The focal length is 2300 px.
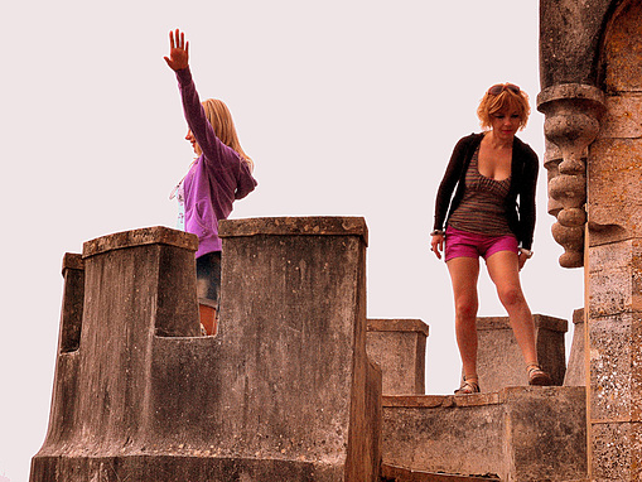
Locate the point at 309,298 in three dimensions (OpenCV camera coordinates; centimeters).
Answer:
(-5, 26, 1029)

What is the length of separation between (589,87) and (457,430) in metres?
2.83

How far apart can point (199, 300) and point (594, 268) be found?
2.14 m

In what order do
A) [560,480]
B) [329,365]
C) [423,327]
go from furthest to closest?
[423,327]
[560,480]
[329,365]

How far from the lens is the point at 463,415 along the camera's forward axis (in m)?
13.3

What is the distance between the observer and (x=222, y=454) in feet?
33.1

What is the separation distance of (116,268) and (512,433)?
2.38 m

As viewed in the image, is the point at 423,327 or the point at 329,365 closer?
the point at 329,365

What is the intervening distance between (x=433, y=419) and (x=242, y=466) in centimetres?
370

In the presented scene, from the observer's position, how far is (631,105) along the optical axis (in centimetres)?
1149

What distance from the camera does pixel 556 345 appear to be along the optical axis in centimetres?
1643

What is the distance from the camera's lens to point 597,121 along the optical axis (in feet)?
37.3

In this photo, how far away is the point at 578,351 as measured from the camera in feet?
48.3

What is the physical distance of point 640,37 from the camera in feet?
38.1

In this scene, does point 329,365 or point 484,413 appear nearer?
point 329,365

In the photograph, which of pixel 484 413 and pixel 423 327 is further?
pixel 423 327

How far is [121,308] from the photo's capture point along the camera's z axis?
36.4 ft

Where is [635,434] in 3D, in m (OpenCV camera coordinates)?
(1.48, 0.91, 10.85)

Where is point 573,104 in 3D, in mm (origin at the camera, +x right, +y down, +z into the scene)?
(1239, -672, 11300)

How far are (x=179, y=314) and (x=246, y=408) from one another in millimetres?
859

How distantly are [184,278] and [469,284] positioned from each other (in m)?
2.37

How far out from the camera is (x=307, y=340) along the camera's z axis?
10.2 m

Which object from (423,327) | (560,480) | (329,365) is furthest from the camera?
(423,327)
